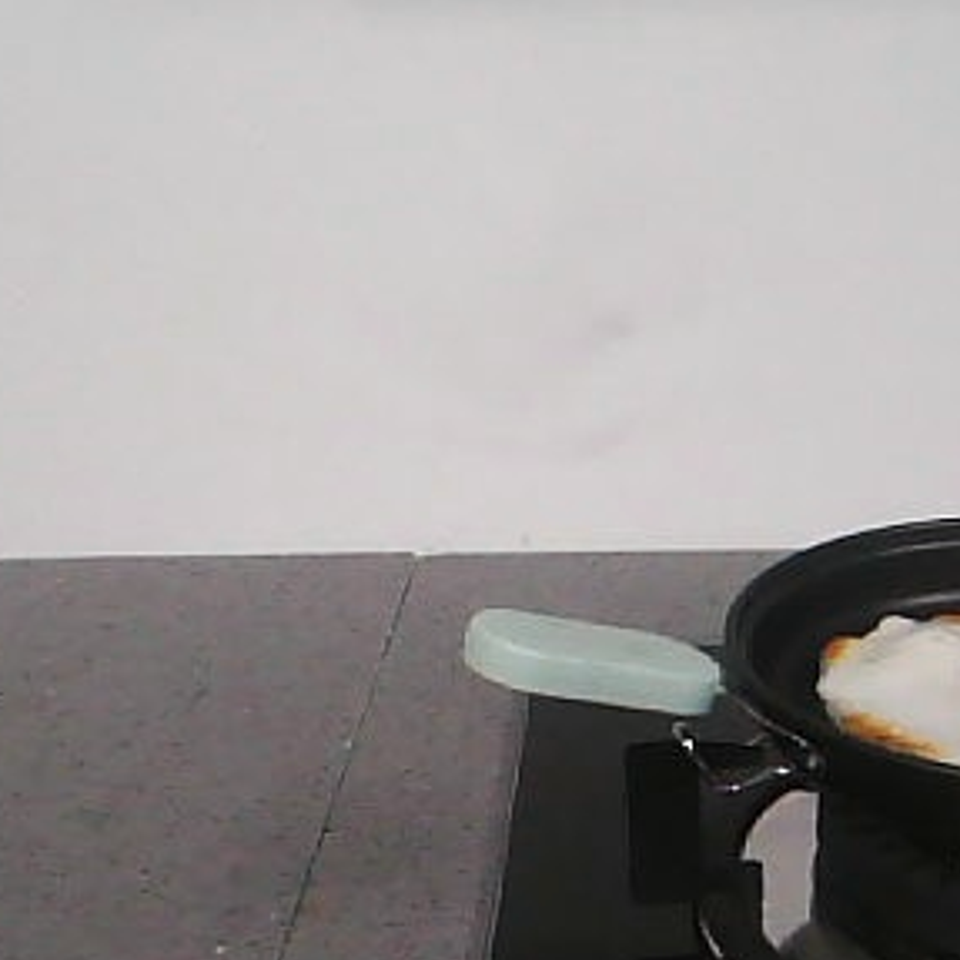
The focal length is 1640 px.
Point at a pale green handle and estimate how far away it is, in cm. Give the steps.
Location: (563, 657)
Opposite edges: (465, 642), (719, 682)
Size in the image = sqrt((719 - 465)**2 + (682 - 642)**2) = 257 px
Actual size ~ 6.4 cm
Depth = focal length * actual size / size in the image = 1640 * 6.4 / 257 = 40.8 cm
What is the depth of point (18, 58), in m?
0.66
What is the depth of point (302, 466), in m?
0.73
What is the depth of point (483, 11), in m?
0.65
